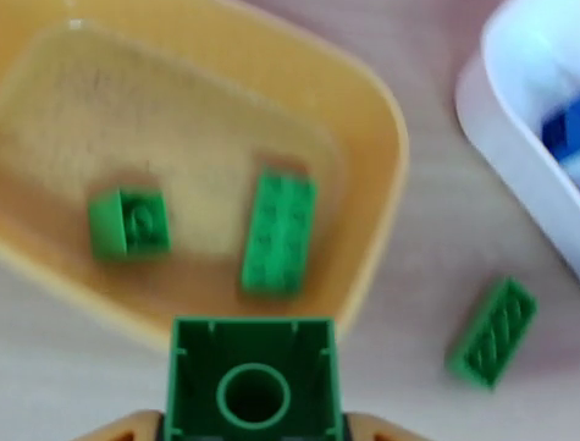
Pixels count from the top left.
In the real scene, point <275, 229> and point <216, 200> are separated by 40 mm, point to point.
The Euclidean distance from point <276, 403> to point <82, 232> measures 203 mm.
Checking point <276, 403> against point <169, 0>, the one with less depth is point <276, 403>.
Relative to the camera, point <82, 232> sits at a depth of 263 mm.
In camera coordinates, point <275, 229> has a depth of 265 mm.
